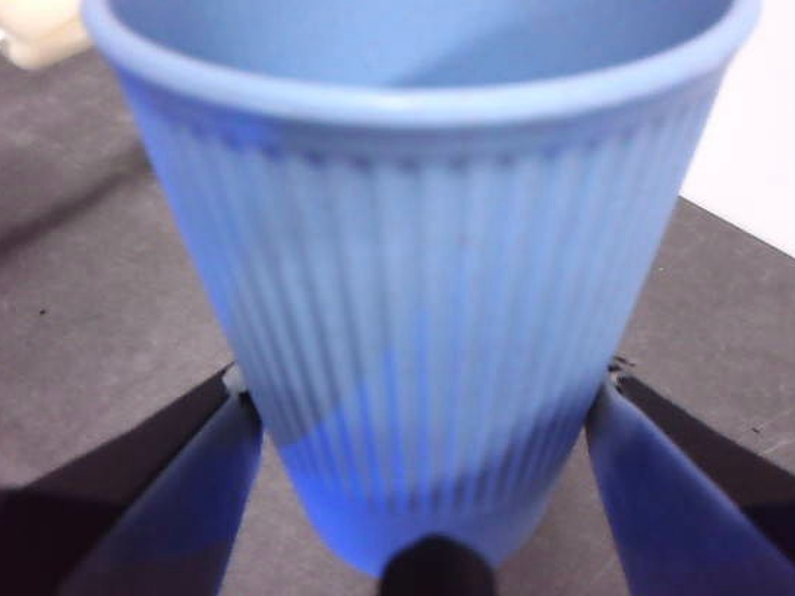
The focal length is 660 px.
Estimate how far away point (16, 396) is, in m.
0.36
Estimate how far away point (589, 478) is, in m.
0.44
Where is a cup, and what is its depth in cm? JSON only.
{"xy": [428, 259], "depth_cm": 6.1}
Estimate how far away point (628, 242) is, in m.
0.07
